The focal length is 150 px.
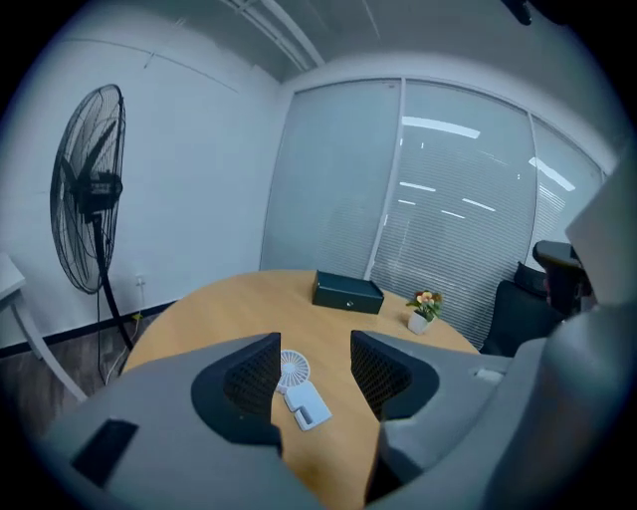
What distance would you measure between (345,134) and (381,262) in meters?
1.06

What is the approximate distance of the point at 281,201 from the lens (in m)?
1.40

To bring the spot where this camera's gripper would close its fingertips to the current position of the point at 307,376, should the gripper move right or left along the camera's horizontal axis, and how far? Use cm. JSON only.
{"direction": "left", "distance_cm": 2.4}

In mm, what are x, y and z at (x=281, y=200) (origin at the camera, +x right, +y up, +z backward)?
(-345, 537, -1395)

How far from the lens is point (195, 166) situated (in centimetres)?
92.5

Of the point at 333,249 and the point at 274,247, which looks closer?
the point at 333,249

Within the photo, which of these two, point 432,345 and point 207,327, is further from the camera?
point 432,345

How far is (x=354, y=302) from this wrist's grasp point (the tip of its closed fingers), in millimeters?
409

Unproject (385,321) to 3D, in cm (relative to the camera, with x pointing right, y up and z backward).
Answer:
(23.8, -22.7, -46.9)

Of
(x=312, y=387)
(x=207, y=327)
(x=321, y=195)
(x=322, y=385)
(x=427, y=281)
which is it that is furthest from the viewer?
(x=321, y=195)

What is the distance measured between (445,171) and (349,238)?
0.83 m

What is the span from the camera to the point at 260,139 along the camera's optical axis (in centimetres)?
126.4

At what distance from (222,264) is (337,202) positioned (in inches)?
47.95

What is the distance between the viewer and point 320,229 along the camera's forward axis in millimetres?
1227

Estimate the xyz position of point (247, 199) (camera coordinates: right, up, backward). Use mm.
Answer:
(-685, 556, -1362)

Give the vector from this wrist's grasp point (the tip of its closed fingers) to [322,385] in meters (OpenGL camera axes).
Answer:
(0.004, -0.181, -0.111)

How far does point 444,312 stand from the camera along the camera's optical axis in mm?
815

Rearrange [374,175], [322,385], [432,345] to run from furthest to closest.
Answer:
1. [374,175]
2. [432,345]
3. [322,385]

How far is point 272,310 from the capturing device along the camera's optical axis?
0.41 metres

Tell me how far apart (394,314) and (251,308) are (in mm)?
512

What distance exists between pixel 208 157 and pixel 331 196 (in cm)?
111.9

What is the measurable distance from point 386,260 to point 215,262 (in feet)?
4.88

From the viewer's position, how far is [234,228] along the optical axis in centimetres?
135.1

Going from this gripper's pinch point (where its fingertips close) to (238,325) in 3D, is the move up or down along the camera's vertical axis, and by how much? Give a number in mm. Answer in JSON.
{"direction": "down", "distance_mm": 114}

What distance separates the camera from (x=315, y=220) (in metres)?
1.24

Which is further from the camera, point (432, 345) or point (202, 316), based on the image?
point (432, 345)

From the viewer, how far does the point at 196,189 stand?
992 millimetres
